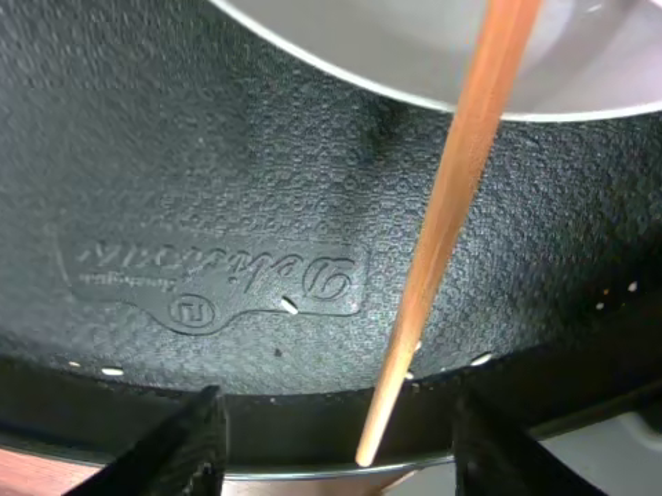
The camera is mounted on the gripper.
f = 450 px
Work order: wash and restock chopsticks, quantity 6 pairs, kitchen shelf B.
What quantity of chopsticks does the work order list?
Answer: The work order lists 6 pairs of chopsticks.
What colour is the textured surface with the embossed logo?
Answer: Black or dark grey
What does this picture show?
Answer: A wooden stick lies across a dark textured tray or pan with an embossed logo, next to a pale bowl and a few small white grains.
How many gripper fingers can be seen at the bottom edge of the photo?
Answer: Two
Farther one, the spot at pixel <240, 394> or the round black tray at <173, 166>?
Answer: spot at pixel <240, 394>
